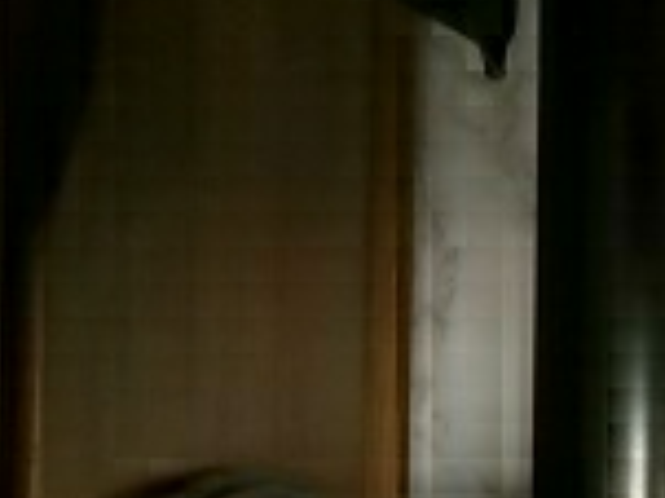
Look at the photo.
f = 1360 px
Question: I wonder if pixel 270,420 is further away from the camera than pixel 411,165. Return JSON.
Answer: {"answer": false}

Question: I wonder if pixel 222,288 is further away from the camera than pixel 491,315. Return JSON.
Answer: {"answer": false}

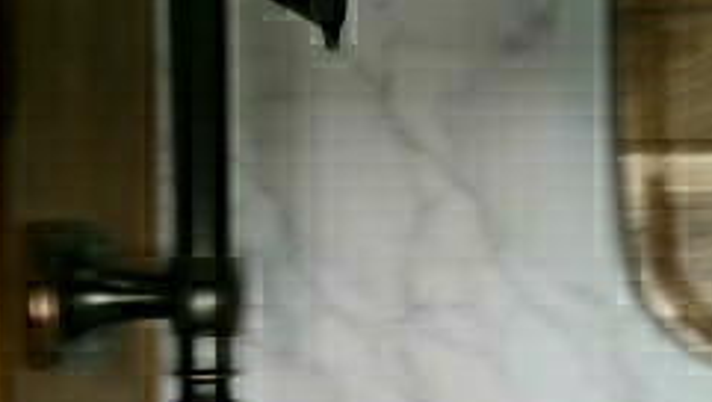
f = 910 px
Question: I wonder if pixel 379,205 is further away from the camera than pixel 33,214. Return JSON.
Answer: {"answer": true}

